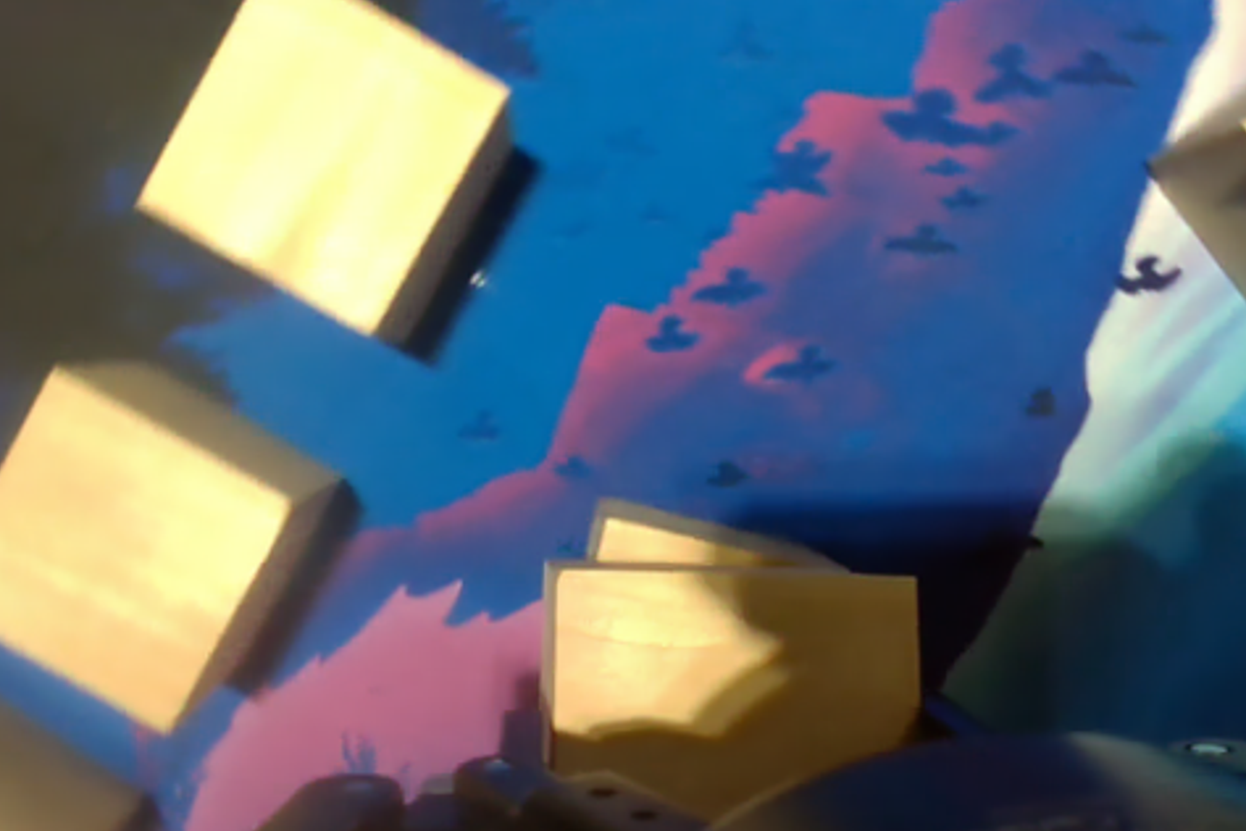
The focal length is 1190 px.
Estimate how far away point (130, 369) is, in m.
0.301
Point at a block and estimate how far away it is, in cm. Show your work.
Location: (151, 511)
Endpoints: (60, 673), (212, 403)
Span in the image = √((212 - 60)² + (673 - 403)²) = 310 px
True span ≈ 7.4 cm
Depth = focal length × true span / span in the image = 1190 × 7.4 / 310 = 28.4 cm
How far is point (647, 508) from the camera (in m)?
0.306
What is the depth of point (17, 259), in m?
0.317
